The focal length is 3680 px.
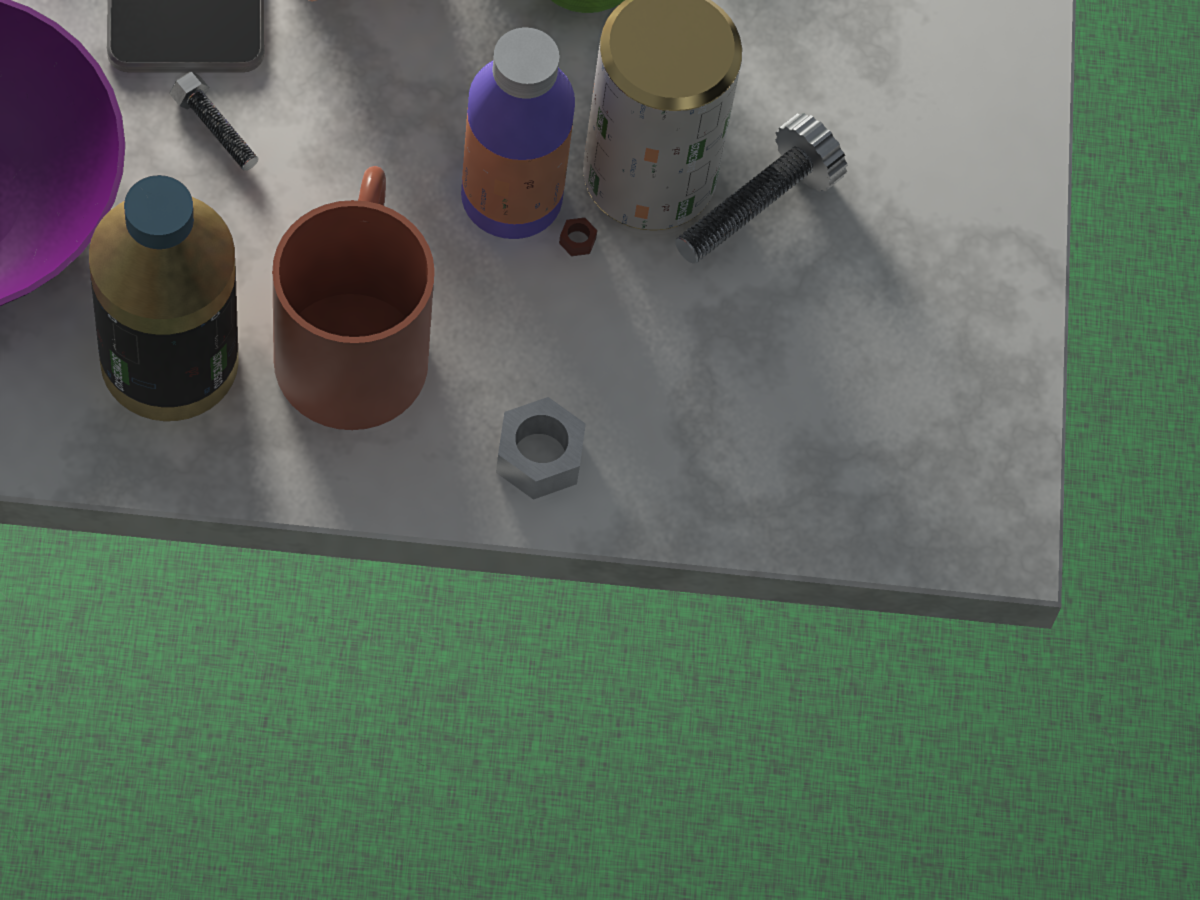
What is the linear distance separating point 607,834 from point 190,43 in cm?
91.3

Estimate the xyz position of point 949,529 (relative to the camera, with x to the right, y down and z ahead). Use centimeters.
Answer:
(16.5, 3.7, 173.5)

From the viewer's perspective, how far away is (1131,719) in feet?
8.637

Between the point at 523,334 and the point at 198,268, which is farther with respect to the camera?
the point at 523,334

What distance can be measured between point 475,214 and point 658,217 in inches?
3.48

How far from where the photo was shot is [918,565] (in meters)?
1.726

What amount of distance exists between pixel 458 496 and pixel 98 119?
9.90 inches

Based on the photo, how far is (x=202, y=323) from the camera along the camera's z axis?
65.08 inches

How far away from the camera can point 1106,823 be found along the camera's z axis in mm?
2597

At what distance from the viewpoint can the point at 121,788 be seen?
2554 millimetres

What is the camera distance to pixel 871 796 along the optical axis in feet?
8.506

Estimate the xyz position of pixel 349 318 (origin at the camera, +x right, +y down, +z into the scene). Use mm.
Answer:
(-119, -63, 1756)

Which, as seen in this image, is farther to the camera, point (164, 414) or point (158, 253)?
point (164, 414)

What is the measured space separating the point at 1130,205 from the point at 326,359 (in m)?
1.270

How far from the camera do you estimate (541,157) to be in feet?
5.638

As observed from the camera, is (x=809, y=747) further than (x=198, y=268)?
Yes

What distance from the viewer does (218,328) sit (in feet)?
5.481
